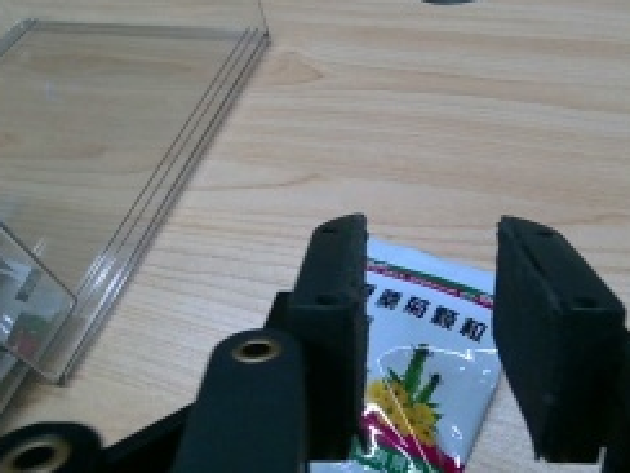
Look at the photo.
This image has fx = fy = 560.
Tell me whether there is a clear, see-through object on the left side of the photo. Yes, a clear plastic object is on the left.
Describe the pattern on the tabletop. Light wood grain
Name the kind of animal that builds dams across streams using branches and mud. A beaver
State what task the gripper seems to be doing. The gripper seems to be about to pick up a small printed packet from the table.
What's nearer the camera in this picture, pixel (613, 156) or the spot @ (409, 412)? Answer in a sentence. Of pixel (613, 156) and the spot @ (409, 412), the shallower in depth is the spot @ (409, 412).
